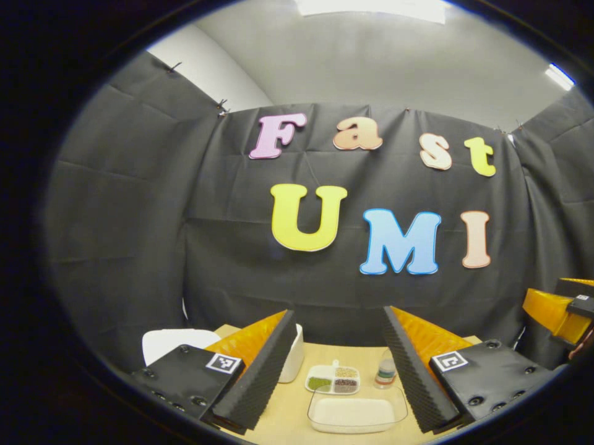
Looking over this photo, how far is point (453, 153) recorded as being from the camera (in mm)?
735

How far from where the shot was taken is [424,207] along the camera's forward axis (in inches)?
30.07

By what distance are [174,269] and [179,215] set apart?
0.330 m

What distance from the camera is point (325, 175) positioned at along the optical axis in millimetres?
919

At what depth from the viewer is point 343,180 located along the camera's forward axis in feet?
2.925

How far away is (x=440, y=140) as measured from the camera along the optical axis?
76.2 centimetres

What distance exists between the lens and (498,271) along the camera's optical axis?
0.551 metres

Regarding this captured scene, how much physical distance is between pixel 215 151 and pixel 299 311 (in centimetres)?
111.9

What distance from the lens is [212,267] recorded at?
970 millimetres

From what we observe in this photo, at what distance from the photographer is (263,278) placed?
0.907m

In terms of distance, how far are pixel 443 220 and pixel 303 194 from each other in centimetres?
67.8

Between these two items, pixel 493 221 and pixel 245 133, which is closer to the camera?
pixel 493 221

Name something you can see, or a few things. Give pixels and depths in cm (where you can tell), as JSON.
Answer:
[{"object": "small bottle", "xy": [385, 371], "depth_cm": 35.0}, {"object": "wooden table", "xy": [292, 420]}, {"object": "white rice cooker", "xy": [171, 342]}]

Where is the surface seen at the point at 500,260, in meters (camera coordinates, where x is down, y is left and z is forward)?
(0.217, -0.975, 0.557)

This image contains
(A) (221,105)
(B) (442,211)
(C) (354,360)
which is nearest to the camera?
(C) (354,360)

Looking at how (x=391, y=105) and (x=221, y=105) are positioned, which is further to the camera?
(x=221, y=105)

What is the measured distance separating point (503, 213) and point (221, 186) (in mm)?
1501

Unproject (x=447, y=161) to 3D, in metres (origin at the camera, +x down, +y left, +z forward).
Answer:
(-0.366, -0.742, 0.747)
